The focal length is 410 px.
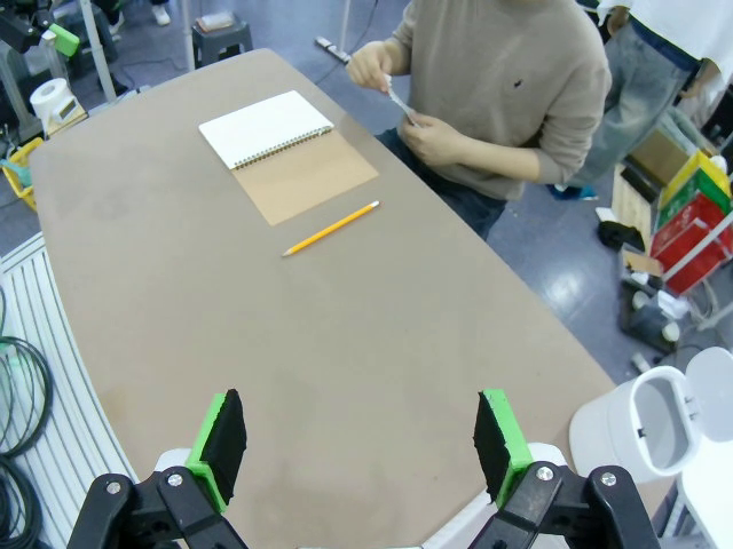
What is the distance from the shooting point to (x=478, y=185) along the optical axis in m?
0.867

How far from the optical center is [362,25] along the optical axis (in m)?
2.634

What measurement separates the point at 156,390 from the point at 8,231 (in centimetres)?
180.2

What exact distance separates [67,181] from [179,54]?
7.419 feet

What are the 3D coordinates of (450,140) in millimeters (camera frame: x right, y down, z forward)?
(148, -258, 705)

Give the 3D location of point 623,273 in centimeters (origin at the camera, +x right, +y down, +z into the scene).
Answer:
(124.9, -5.1, 177.3)

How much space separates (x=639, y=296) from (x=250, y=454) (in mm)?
1930

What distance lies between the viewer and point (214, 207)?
0.607 meters

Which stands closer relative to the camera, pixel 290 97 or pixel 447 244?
pixel 447 244

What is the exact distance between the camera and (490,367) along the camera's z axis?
1.762 ft

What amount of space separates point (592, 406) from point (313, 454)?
35.8 centimetres

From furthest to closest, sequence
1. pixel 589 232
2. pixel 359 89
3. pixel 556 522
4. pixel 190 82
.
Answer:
pixel 359 89
pixel 589 232
pixel 190 82
pixel 556 522

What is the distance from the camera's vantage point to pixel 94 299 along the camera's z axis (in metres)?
0.504

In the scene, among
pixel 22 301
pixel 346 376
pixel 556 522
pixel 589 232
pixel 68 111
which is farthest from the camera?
pixel 589 232

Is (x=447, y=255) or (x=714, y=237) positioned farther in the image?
(x=714, y=237)

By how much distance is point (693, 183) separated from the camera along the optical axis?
171.8 centimetres

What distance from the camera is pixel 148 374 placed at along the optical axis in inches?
18.42

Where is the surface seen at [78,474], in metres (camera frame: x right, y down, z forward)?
(-0.459, 0.301, 0.498)

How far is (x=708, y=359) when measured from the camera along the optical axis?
0.538m

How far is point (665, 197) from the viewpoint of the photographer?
7.143ft

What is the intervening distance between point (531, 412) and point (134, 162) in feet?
2.456

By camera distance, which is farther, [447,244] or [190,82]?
[190,82]

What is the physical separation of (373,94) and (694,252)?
1.928 metres
